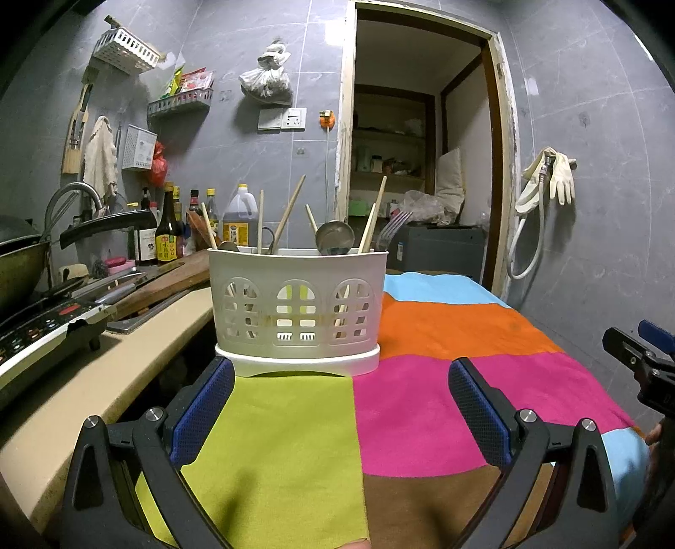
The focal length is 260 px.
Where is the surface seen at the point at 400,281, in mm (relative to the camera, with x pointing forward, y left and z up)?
(568, -136, 7)

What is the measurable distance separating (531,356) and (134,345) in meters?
0.539

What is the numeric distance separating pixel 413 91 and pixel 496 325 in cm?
225.1

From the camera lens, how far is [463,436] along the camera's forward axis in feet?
0.563

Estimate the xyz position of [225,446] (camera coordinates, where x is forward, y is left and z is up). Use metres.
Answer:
(0.150, 0.083, -0.118)

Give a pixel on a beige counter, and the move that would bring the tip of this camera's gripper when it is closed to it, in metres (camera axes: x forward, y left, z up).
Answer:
(127, 359), offset (0.092, 0.252, -0.054)

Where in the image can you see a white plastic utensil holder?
[298,311]

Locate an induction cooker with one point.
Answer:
(38, 330)

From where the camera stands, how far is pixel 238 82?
710mm

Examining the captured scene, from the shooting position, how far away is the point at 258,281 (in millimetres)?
227

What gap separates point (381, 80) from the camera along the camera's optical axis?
1.710 meters

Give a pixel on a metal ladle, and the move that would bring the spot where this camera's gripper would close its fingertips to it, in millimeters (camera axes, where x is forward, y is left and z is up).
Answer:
(334, 239), offset (146, 4, 84)

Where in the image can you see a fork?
(392, 228)

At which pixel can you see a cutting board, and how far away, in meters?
(169,279), 0.471 meters

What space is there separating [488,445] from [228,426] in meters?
0.186

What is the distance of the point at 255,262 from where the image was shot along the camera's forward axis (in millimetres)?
222

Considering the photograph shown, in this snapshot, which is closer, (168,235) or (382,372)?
(382,372)

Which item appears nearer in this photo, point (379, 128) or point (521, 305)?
point (521, 305)

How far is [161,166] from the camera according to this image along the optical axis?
71.5cm

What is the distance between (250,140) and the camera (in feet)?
2.575

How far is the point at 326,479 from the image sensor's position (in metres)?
0.133

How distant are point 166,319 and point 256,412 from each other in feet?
0.826

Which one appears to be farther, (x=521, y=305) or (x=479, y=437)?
(x=521, y=305)
